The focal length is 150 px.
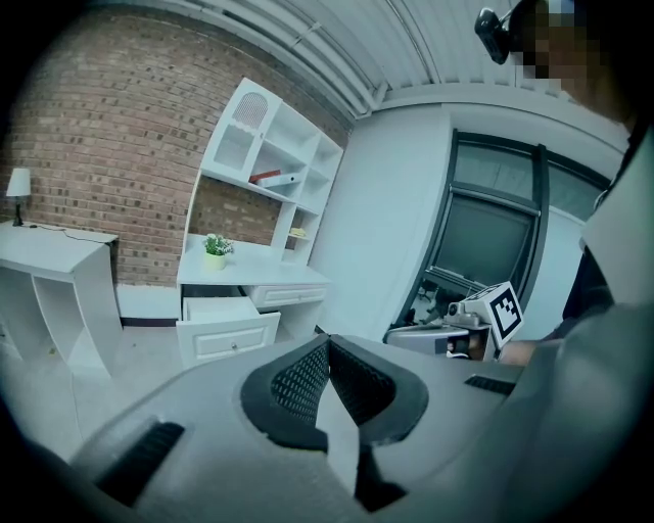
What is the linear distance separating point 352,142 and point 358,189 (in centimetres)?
70.3

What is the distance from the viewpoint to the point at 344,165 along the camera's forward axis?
5.288ft

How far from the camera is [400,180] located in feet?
3.907

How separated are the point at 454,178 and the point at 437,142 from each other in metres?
0.443

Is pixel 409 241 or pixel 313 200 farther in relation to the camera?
pixel 313 200

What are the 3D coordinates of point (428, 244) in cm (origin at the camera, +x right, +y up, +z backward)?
(86.4, 11.4, -116.8)

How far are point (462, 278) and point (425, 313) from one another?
508 mm

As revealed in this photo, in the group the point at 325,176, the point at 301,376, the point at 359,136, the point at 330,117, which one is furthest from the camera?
the point at 359,136

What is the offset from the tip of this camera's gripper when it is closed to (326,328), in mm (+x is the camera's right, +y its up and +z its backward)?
(-6, -696, -1453)

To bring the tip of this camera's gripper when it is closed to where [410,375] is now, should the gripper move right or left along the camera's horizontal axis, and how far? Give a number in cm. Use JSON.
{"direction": "right", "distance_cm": 2.6}

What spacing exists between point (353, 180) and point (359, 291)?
1133 millimetres

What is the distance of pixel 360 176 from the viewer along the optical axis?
1464mm

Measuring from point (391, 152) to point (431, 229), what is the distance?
825mm

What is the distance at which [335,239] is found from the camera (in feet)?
5.193

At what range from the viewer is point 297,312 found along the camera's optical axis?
4.789ft

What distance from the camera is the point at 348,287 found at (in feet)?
4.700

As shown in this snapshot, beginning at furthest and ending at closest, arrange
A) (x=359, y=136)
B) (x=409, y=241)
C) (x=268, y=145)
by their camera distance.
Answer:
(x=359, y=136)
(x=409, y=241)
(x=268, y=145)

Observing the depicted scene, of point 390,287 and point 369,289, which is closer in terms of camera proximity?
point 390,287

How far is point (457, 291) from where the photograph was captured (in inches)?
41.61

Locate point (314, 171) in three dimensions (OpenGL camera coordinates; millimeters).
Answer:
(-100, 725, -1187)

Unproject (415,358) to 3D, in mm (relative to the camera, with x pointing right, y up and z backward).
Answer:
(43, -48, -61)

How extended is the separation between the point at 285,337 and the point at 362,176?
1.823 meters

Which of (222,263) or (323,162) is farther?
(323,162)

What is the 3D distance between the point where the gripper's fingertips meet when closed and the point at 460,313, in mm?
202

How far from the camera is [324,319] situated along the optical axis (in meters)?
1.588

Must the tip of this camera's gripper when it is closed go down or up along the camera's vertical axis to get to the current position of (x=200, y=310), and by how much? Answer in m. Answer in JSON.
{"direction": "down", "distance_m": 0.210}

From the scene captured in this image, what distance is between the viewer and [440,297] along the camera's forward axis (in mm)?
1240
